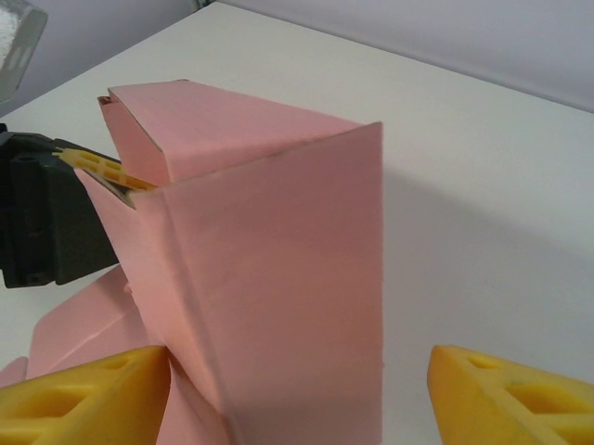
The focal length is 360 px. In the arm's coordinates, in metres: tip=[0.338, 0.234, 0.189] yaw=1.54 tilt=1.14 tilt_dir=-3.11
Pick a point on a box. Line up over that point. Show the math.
Box: pixel (279, 260)
Where the gripper would land: (302, 359)
Gap right in the image ~ 0.001 m
Gap up in the image ~ 0.009 m
Image right, in the arm's axes = (cos(yaw), sin(yaw)) = (cos(1.54), sin(1.54)) = (0.031, 1.000)
Image up, in the arm's axes = (-sin(yaw), cos(yaw)) = (-1.000, 0.031)
Move = gap right * image right + gap up * image up = 0.001 * (0.031, 1.000) + 0.009 * (-1.000, 0.031) = (-0.009, 0.001) m
Goal = tip + move = (0.338, 0.234) + (-0.009, 0.001) = (0.329, 0.235) m
Length of the move = sqrt((-0.009)**2 + 0.001**2) = 0.009 m
Lined up before moving (within 0.02 m)? 0.009 < 0.02, so yes
